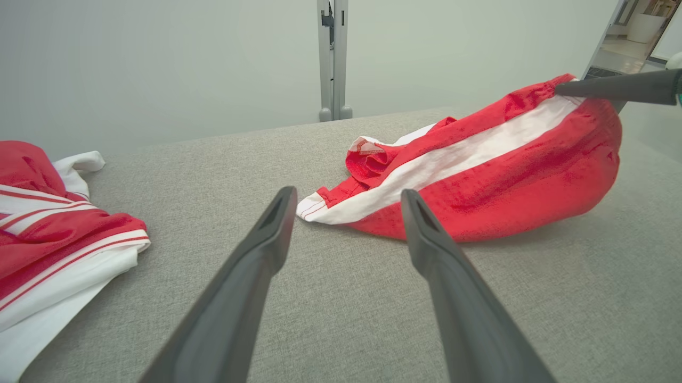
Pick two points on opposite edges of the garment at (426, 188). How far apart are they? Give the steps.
Real size ~ 27.5 cm
Opposite edges: (319, 221), (621, 129)
Size in pixels = sqrt((621 - 319)**2 + (221 - 129)**2) = 316 px
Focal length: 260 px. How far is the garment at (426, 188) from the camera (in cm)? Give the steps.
Distance = focal length * real size / size in pixels = 260 * 27.5 / 316 = 22.6 cm
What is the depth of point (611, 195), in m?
0.309
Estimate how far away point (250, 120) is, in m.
0.760
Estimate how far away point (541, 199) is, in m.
0.227
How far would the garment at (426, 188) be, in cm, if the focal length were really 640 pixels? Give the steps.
Distance = focal length * real size / size in pixels = 640 * 27.5 / 316 = 55.7 cm
